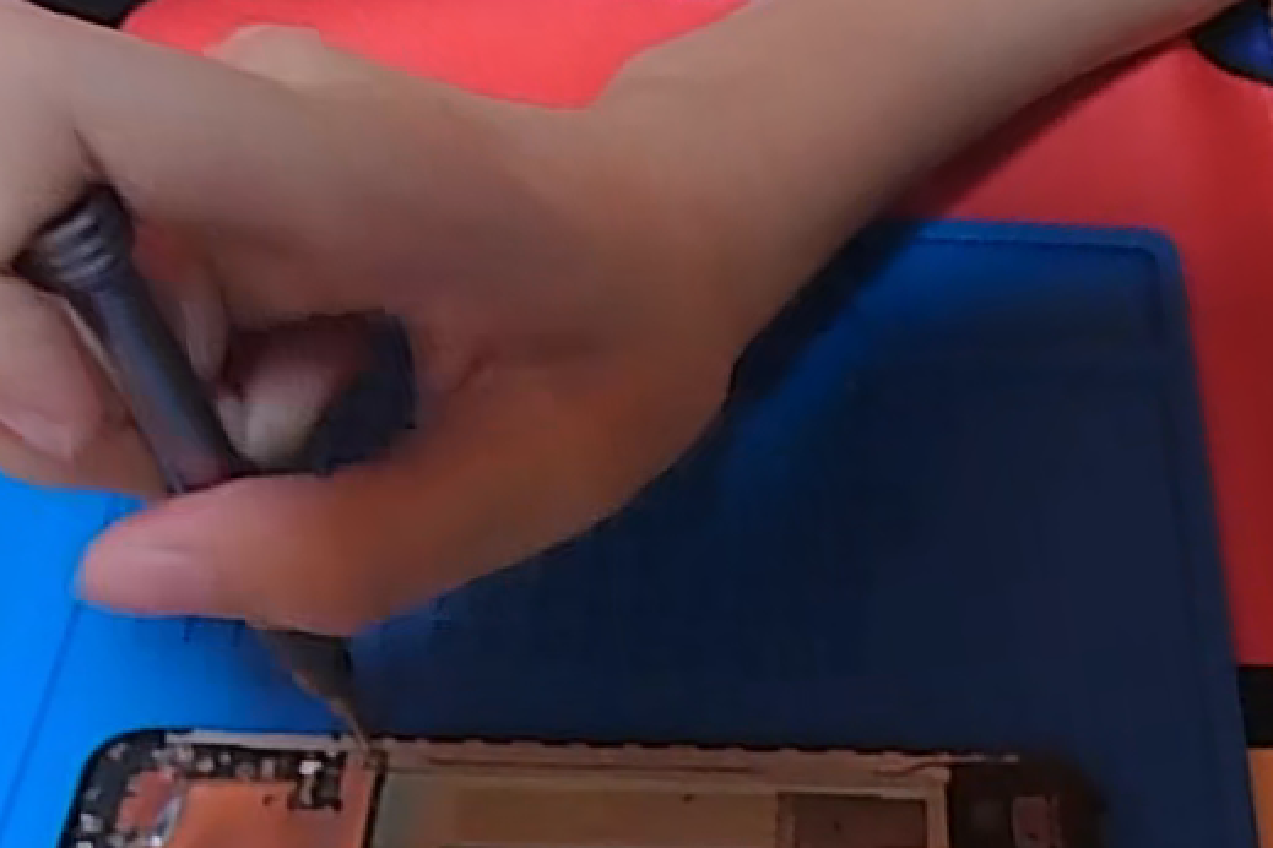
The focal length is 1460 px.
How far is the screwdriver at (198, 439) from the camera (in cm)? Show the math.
Opposite edges: (85, 195), (362, 744)
Physical span across the line of sight: about 7.5 cm
Span in the image = sqrt((362 - 85)^2 + (744 - 195)^2) = 615 px
Distance from the camera = focal length * physical span / span in the image = 1460 * 7.5 / 615 = 17.8 cm
